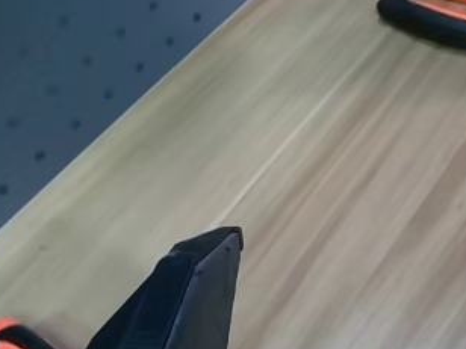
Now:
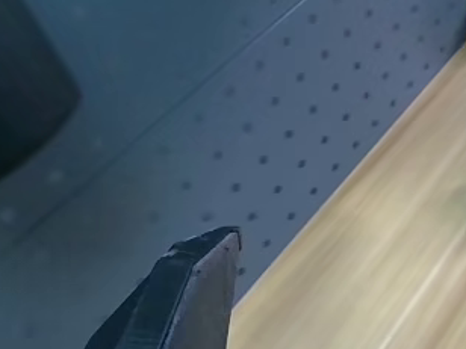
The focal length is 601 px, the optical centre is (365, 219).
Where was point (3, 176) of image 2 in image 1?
out of view
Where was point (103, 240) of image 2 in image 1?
out of view
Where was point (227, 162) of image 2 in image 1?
out of view
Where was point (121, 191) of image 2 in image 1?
out of view
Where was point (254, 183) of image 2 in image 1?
out of view
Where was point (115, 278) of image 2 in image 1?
out of view
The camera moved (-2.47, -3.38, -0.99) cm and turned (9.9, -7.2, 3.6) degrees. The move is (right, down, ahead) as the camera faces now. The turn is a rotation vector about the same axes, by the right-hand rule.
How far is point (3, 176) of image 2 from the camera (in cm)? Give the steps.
Match in image 1: out of view, so can't triangulate
Depth ~ 13.3 cm
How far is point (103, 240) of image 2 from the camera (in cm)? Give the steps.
Match in image 1: out of view, so can't triangulate
Depth ~ 27.7 cm
